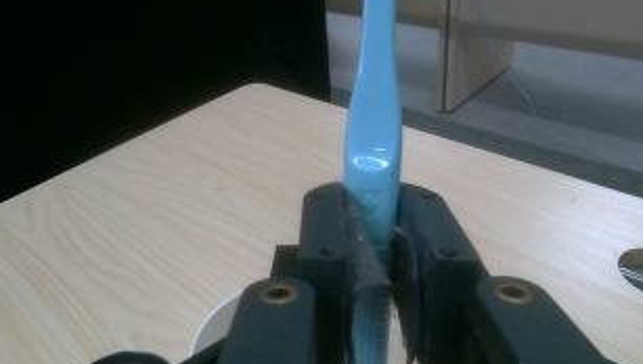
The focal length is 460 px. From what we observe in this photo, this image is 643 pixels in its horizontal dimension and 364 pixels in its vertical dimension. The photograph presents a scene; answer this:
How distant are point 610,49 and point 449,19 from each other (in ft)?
1.734

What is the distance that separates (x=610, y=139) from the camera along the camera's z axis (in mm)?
1541

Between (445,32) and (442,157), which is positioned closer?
(442,157)

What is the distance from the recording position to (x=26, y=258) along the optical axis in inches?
16.11

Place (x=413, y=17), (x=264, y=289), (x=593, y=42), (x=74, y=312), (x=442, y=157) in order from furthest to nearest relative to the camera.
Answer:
1. (x=413, y=17)
2. (x=593, y=42)
3. (x=442, y=157)
4. (x=74, y=312)
5. (x=264, y=289)

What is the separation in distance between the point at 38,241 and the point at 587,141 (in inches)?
64.41

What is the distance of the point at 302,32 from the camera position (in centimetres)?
122.7

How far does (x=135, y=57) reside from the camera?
84.9 cm

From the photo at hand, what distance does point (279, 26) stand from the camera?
1142 millimetres

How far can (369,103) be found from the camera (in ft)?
0.299

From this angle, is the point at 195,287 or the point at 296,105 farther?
the point at 296,105

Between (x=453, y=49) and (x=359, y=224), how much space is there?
173.7cm

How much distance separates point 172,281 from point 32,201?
230 millimetres

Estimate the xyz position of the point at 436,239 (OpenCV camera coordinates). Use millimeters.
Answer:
(20, 10, 78)

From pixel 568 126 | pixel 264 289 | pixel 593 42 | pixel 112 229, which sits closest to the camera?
pixel 264 289

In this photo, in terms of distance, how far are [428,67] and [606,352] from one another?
68.85 inches

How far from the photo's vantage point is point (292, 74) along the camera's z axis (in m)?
1.233

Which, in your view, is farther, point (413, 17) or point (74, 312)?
point (413, 17)

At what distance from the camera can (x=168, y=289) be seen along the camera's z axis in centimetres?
35.8

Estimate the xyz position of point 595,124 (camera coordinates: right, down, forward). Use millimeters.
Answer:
(982, -206, 1615)

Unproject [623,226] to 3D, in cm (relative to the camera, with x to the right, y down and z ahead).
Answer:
(23.7, 3.5, 35.2)

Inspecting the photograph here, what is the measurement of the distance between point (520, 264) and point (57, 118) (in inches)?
29.61

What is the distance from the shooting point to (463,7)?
1588mm
